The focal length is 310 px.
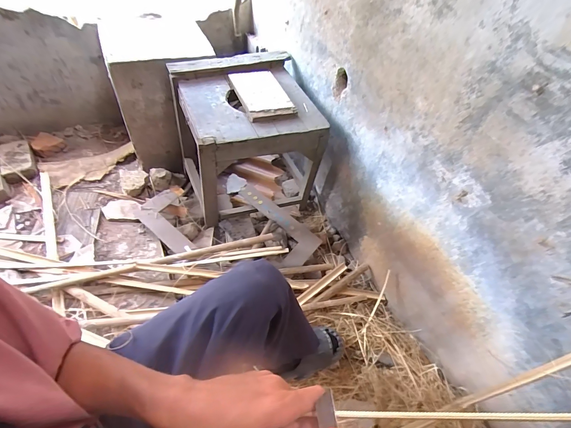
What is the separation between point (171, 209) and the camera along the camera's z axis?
1.175m

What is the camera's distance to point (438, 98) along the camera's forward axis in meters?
0.678

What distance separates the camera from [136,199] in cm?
121.1

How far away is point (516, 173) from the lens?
578mm

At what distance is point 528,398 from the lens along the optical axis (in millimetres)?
684

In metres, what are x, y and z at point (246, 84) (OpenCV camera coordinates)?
(-0.132, -0.442, 1.056)

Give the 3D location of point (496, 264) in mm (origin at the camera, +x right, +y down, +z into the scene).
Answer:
(453, 109, 668)

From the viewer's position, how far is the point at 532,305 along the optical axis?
24.44 inches

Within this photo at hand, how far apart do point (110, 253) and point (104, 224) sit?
13.3 centimetres

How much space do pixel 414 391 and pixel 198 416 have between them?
78.7cm

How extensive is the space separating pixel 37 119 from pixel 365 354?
1542mm

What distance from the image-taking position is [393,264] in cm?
97.7

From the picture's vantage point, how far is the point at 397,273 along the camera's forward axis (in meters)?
0.972

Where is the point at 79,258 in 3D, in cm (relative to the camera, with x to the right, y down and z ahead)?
(-67.1, 14.6, 101.2)

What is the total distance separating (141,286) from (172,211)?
1.037 feet

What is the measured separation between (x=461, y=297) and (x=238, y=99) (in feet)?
2.875

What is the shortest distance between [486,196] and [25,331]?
773 mm

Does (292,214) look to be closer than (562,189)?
No

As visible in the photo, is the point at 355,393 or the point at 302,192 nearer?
the point at 355,393

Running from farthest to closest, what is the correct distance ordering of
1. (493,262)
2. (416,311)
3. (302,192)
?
(302,192)
(416,311)
(493,262)

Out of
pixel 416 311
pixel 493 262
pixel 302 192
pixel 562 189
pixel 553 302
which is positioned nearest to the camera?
pixel 562 189

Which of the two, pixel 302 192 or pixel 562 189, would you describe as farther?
pixel 302 192

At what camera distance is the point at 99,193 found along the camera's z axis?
120.9cm
